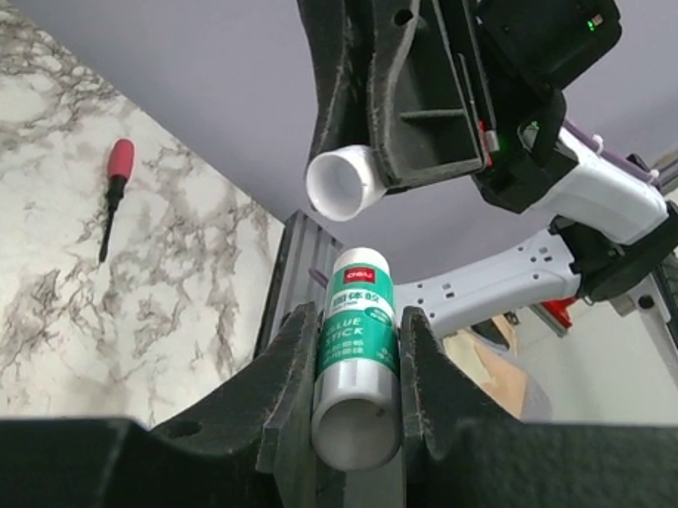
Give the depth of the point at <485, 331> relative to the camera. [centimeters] 106.3
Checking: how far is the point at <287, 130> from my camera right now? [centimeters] 79.5
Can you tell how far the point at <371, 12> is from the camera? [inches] 9.6
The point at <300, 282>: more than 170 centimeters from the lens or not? No
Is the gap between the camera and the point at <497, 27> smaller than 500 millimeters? Yes
